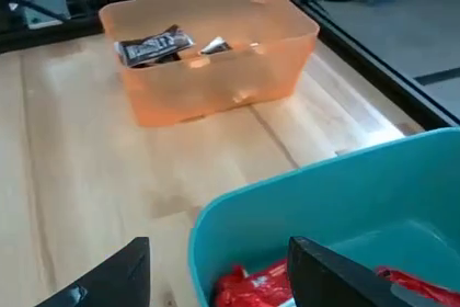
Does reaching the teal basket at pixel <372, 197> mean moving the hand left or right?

Right

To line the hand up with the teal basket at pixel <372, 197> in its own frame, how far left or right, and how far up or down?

105mm right; 28mm down

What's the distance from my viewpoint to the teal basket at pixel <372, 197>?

About 232mm

